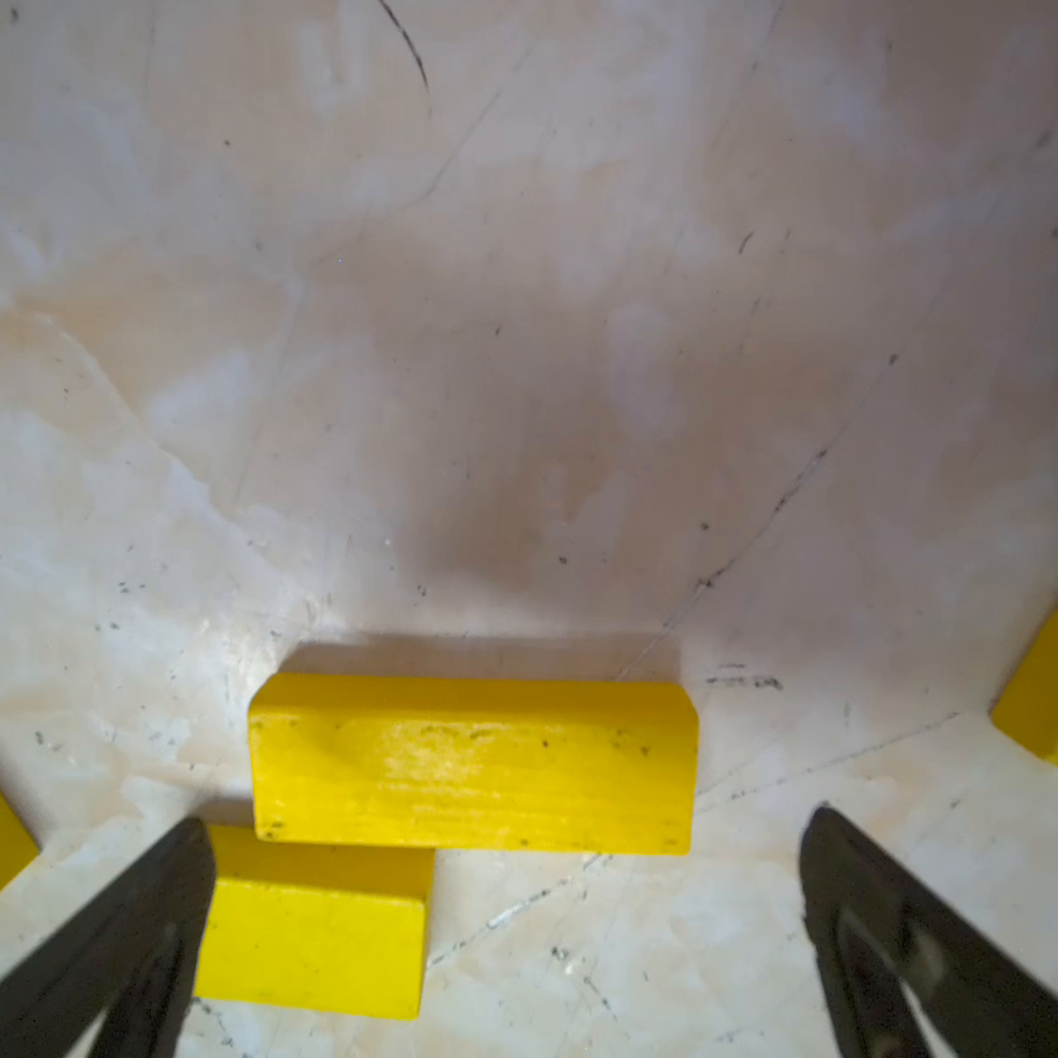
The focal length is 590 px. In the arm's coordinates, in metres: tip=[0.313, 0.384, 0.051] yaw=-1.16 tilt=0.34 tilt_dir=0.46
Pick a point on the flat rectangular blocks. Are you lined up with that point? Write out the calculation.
Flat rectangular blocks: pixel (472, 765)
Where the gripper would land: (494, 775)
Offset right in the picture ≈ -0.004 m
Offset up in the picture ≈ 0.002 m
Picture right, in the arm's axes = (cos(yaw), sin(yaw)) = (cos(-1.16), sin(-1.16)) = (0.399, -0.917)
Picture up, in the arm's axes = (-sin(yaw), cos(yaw)) = (0.917, 0.399)
Move = offset right * picture right + offset up * picture up = -0.004 * (0.399, -0.917) + 0.002 * (0.917, 0.399) = (0.000, 0.004) m
Target = tip + move = (0.313, 0.384) + (0.000, 0.004) = (0.313, 0.388) m
Distance to move = sqrt(0.000^2 + 0.004^2) = 0.004 m
Lined up (within 0.02 m)? 0.004 < 0.02, so yes
